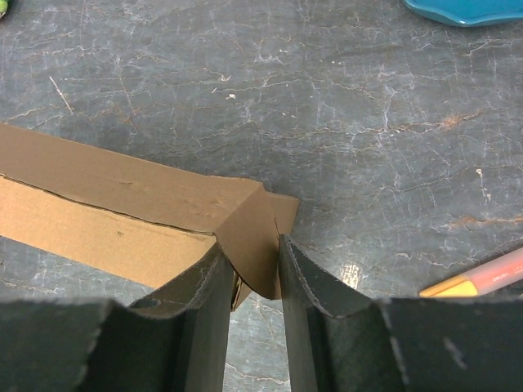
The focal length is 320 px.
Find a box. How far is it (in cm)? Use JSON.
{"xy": [136, 220], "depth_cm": 15.7}
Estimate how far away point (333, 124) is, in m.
0.338
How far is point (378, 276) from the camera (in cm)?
31.3
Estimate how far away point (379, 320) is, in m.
0.035
